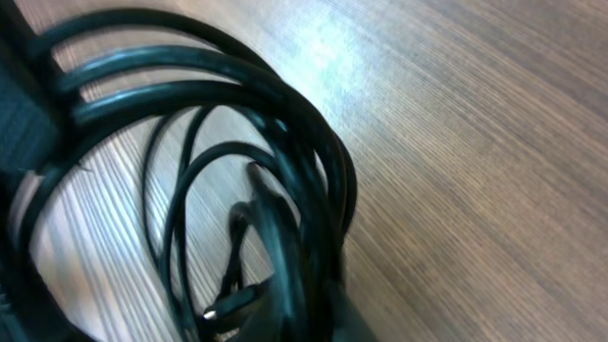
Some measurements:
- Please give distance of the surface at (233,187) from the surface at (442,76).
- approx. 19 centimeters
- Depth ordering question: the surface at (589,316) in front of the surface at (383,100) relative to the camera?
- yes
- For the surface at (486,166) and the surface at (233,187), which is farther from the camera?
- the surface at (233,187)
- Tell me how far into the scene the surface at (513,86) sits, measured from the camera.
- approx. 22 centimeters
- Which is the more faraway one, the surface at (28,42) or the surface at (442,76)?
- the surface at (442,76)
